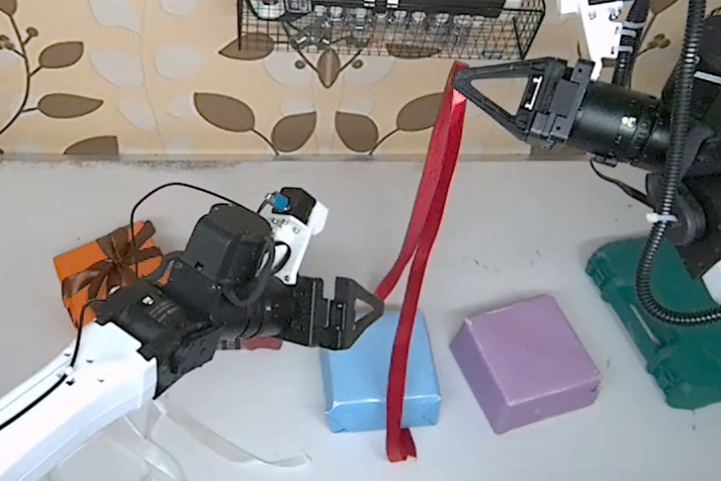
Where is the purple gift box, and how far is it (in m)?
(524, 361), 0.902 m
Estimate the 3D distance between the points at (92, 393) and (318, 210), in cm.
29.4
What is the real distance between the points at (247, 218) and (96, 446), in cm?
44.5
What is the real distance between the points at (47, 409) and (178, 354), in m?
0.107
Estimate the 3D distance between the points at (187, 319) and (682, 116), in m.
0.383
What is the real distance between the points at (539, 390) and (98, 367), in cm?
57.6
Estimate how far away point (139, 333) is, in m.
0.560
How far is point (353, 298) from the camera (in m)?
0.675
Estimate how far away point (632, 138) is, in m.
0.564
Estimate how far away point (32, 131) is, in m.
1.216
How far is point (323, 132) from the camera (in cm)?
122.4
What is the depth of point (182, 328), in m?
0.561
